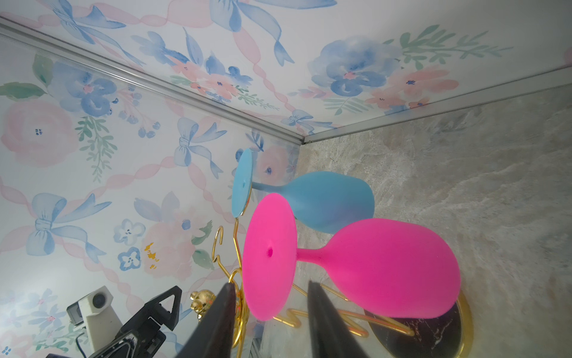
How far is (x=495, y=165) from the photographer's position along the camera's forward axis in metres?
0.266

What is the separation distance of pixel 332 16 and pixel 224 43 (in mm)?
201

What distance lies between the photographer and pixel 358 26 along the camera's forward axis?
26.6 cm

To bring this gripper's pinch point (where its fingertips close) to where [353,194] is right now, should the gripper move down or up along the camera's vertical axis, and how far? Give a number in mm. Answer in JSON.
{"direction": "up", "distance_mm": 32}

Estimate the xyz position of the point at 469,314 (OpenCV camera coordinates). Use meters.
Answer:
(0.257, 0.162, 0.256)

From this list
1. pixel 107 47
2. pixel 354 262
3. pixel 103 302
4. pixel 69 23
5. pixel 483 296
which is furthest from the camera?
pixel 107 47

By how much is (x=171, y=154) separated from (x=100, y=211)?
229 millimetres

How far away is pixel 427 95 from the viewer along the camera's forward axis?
35.7 centimetres

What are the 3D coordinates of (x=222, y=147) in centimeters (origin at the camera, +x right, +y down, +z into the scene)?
(-16.5, -10.0, 68.3)

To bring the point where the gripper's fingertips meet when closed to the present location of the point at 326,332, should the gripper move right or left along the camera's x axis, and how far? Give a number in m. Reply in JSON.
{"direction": "right", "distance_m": 0.021}

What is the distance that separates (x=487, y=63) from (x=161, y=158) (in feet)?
2.337

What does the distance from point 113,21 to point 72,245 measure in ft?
1.678

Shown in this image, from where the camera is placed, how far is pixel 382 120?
456 mm

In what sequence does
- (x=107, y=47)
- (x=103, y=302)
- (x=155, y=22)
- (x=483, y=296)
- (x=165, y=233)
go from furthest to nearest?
(x=165, y=233) → (x=107, y=47) → (x=155, y=22) → (x=103, y=302) → (x=483, y=296)

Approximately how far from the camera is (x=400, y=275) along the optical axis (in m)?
0.153

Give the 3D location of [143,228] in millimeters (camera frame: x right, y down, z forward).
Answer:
(-371, 136, 586)

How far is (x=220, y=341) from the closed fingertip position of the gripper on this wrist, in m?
0.029

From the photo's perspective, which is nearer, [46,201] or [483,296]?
[483,296]

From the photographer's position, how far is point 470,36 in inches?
9.45

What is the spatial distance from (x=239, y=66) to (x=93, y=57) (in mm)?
408

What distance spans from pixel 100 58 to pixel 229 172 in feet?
1.450

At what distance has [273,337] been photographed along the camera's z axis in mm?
638

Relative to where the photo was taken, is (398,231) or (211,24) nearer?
(398,231)

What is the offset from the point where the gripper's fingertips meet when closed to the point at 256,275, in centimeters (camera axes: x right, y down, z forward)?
(-0.8, 1.3, 4.6)

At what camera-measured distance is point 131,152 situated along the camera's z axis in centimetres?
57.6

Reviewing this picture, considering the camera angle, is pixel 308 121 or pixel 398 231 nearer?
pixel 398 231

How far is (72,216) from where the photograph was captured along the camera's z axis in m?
0.517
